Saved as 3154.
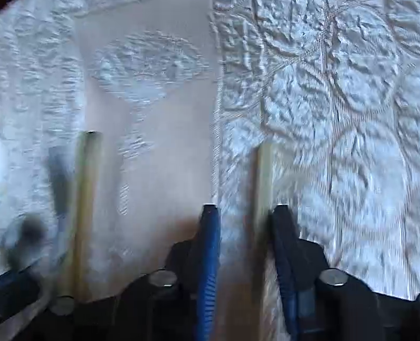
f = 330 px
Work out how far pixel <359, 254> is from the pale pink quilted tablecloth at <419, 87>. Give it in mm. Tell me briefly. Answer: Around 68 mm.
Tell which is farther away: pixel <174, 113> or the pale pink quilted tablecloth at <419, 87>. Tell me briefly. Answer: Pixel <174, 113>, I'd say.
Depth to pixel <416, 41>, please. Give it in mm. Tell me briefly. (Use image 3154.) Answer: The depth is 101 mm.
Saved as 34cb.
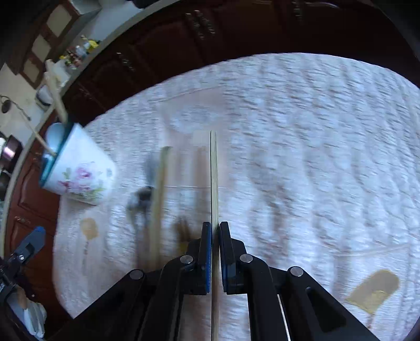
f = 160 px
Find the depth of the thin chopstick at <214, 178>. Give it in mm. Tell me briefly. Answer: Approximately 144 mm.
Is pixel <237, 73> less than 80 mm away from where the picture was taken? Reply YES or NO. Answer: NO.
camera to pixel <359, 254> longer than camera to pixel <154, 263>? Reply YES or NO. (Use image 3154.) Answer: NO.
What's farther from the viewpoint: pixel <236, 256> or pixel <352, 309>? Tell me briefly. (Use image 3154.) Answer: That would be pixel <236, 256>.
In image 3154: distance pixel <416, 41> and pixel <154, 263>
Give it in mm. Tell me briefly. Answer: They're about 147 mm apart.
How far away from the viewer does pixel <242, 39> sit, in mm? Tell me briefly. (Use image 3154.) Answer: Looks like 135 mm.
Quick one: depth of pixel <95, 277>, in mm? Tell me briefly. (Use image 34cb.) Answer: About 164 mm from the camera.
